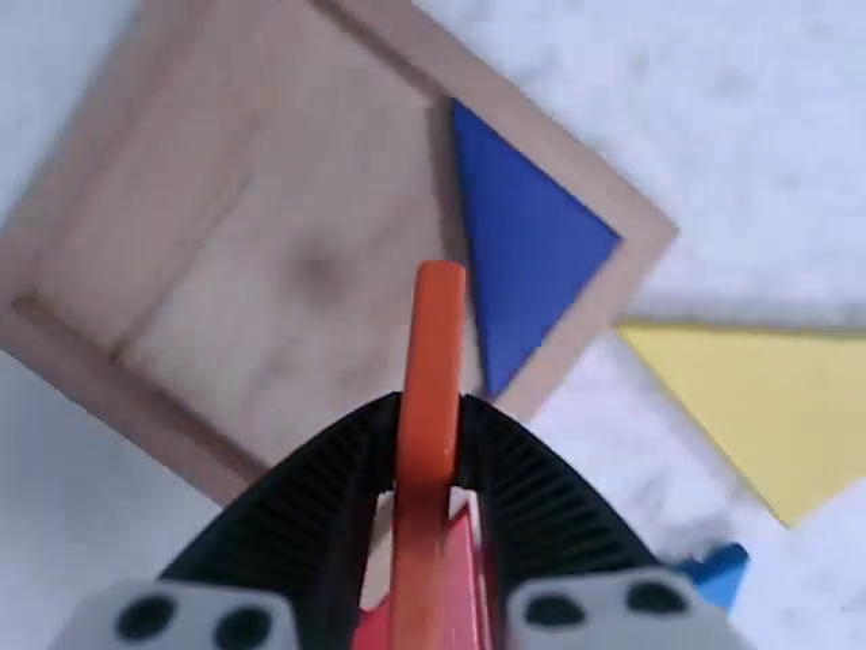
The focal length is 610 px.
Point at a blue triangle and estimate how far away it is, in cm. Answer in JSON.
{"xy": [522, 251], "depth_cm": 14.6}
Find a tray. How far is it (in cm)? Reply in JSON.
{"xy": [244, 230], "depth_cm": 14.9}
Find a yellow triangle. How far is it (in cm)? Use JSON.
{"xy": [757, 408], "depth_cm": 15.5}
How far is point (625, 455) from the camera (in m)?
0.164
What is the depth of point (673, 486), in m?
0.166
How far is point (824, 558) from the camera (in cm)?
17.1
